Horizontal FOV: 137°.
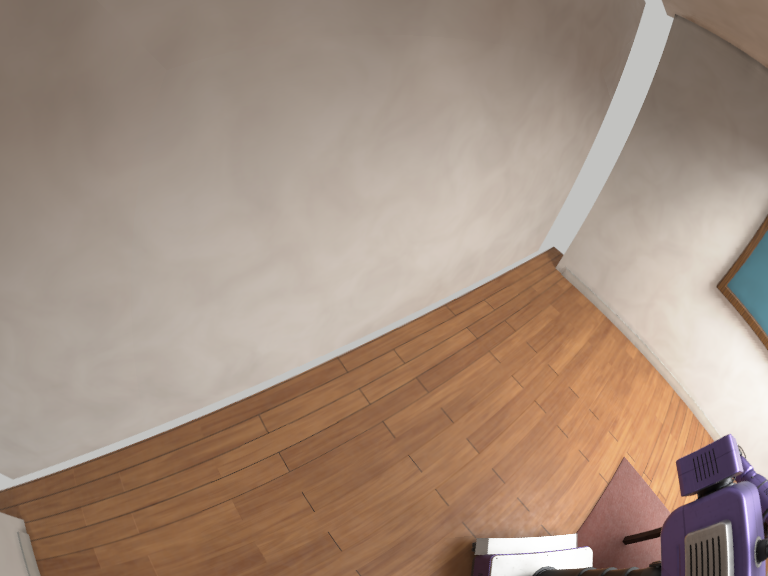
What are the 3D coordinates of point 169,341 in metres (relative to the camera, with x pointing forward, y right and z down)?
(1.179, -0.937, 0.234)

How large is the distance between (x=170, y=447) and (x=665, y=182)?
163.86 inches

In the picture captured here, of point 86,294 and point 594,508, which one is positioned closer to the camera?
point 86,294

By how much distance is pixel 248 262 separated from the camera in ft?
3.934

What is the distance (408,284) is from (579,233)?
6.858 feet

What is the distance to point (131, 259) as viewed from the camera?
0.849 m

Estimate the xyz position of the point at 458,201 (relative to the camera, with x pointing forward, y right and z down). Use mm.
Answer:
(1787, 431, -501)

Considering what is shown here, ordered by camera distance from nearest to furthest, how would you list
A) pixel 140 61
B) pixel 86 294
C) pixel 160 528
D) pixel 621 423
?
pixel 140 61, pixel 86 294, pixel 160 528, pixel 621 423

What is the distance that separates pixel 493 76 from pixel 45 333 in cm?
219.5

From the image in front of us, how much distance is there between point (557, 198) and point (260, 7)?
9.719 feet

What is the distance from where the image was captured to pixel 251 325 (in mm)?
1453

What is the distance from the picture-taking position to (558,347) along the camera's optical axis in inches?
96.59

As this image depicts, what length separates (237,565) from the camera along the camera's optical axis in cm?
107.3

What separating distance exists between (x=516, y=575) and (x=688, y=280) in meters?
2.762

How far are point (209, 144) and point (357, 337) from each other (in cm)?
162.1

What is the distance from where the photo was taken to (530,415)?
197.3 centimetres

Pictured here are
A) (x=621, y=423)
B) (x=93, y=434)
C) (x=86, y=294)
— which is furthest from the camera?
(x=621, y=423)

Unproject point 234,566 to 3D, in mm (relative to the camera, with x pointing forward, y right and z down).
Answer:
(1064, -752, 1400)

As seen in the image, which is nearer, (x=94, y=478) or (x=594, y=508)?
(x=94, y=478)

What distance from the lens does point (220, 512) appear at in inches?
49.30

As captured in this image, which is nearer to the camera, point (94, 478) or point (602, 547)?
point (94, 478)

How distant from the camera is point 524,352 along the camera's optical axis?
2.362m

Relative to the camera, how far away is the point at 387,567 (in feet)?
3.984
